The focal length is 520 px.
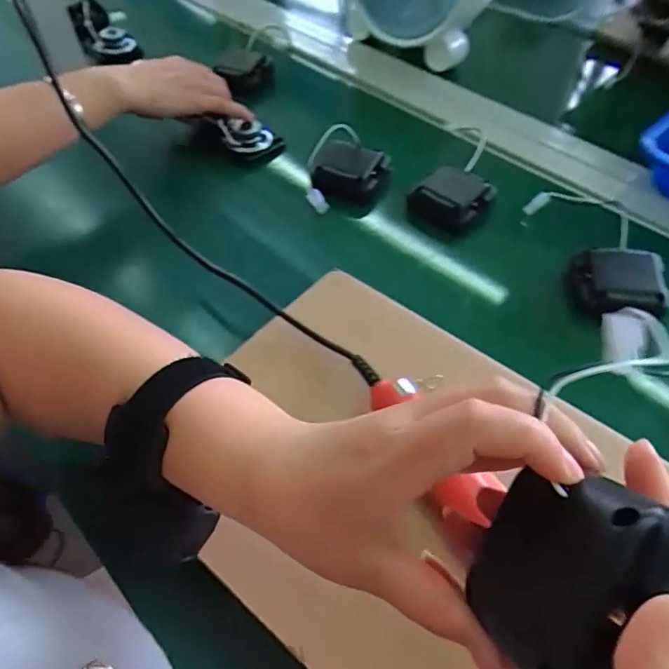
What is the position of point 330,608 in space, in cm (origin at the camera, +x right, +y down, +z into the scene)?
(-0.2, 15.9, 30.1)

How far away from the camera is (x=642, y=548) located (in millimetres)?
144

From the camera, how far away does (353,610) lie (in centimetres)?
30.2

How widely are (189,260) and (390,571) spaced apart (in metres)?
0.313

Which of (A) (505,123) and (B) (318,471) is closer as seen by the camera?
(B) (318,471)

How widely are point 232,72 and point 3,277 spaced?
1.638 ft

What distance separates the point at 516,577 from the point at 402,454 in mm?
54

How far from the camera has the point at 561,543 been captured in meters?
0.163

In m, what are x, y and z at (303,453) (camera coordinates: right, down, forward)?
(-0.013, 0.049, 0.213)

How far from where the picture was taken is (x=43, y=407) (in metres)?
0.275

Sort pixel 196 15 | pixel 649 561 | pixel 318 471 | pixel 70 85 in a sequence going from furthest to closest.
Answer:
pixel 196 15 → pixel 70 85 → pixel 318 471 → pixel 649 561

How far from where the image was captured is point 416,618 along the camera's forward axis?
0.624 feet

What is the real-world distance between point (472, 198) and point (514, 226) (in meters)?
0.091

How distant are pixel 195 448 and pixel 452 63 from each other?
67.6 cm

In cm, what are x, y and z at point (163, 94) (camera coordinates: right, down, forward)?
(-17.9, -25.2, 54.4)

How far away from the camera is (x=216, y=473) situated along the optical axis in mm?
232

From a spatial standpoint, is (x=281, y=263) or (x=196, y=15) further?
(x=196, y=15)

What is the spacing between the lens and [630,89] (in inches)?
27.22

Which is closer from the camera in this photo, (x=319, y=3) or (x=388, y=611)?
(x=388, y=611)

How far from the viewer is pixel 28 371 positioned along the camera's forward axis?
0.270 metres

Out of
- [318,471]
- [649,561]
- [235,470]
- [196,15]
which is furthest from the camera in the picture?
[196,15]

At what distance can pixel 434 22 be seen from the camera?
27.22 inches

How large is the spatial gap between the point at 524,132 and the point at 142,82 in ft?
1.506
